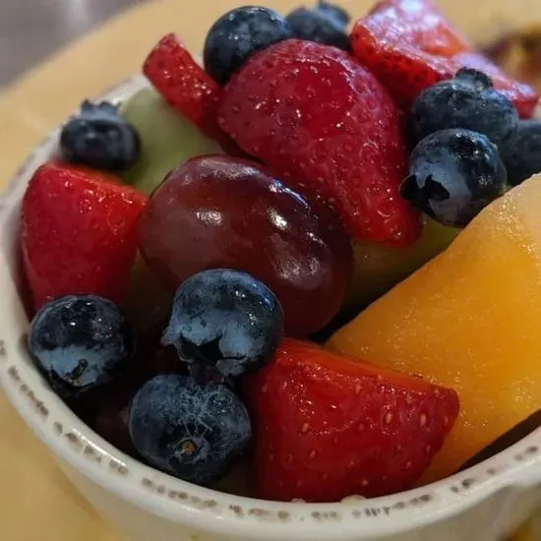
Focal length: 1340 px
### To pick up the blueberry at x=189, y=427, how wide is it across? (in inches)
0.6 in

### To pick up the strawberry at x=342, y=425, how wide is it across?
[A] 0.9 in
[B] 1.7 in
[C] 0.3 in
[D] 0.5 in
A

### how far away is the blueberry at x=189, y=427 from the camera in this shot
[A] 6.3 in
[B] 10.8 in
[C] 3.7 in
A

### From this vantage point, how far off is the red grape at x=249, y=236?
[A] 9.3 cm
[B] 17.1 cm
B

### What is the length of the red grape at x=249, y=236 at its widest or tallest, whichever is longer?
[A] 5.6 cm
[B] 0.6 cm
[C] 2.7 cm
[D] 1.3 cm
C

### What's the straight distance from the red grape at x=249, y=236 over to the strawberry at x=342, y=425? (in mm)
27 mm

